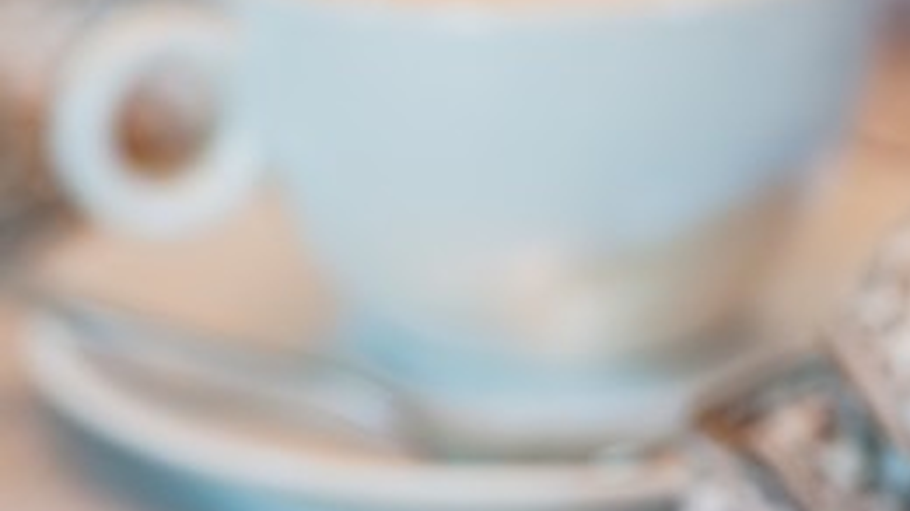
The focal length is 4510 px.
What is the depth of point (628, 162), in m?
0.665
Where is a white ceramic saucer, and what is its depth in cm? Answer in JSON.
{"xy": [467, 404], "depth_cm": 69.1}
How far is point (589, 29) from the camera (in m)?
0.651
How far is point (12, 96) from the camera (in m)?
0.803
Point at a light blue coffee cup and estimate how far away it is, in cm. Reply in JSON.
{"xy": [509, 99], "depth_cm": 65.6}
